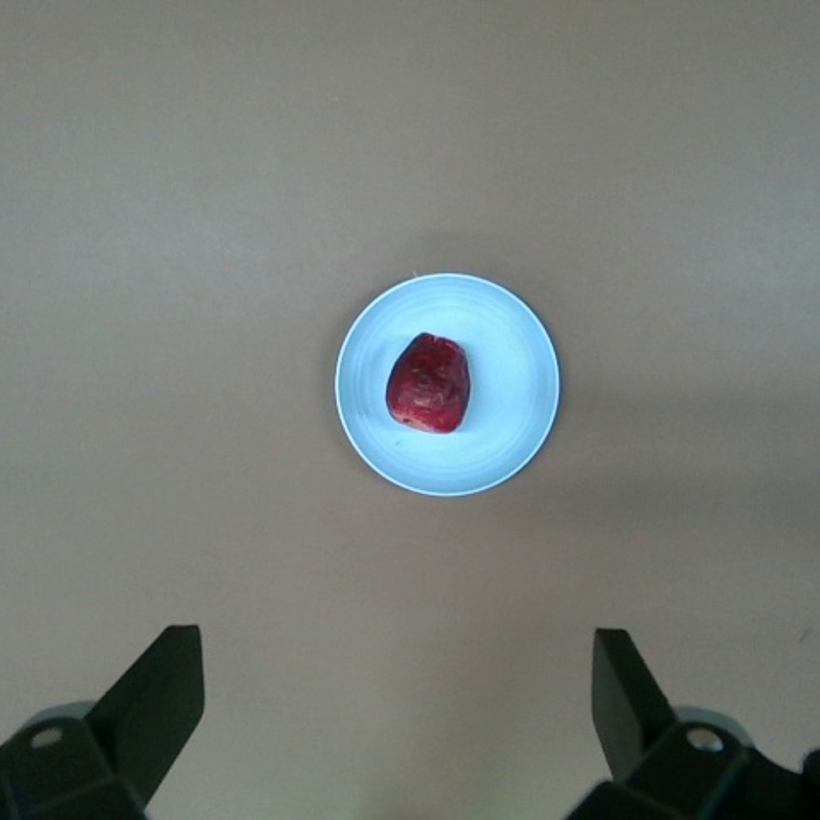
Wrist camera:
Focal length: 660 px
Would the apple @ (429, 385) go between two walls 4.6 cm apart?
No
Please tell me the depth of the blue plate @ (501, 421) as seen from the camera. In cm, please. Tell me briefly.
Seen from the camera, the blue plate @ (501, 421) lies at a depth of 60.6 cm.
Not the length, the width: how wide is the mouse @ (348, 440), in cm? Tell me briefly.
There isn't a mouse in this view.
